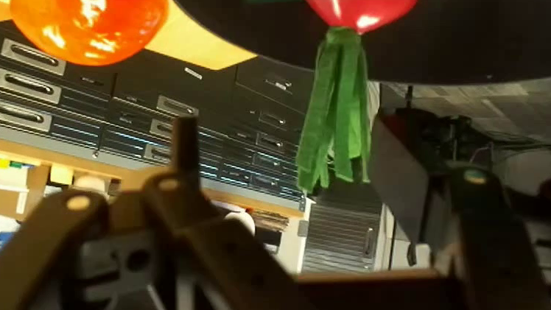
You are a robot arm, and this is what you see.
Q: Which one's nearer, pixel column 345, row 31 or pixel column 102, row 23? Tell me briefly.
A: Going with pixel column 345, row 31.
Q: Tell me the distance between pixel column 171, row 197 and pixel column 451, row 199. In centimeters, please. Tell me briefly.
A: Just about 6.4 centimetres.
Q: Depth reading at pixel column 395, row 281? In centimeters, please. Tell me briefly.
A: Around 9.7 centimetres.
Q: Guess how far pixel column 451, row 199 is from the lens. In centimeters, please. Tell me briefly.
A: Its depth is about 12.9 centimetres.
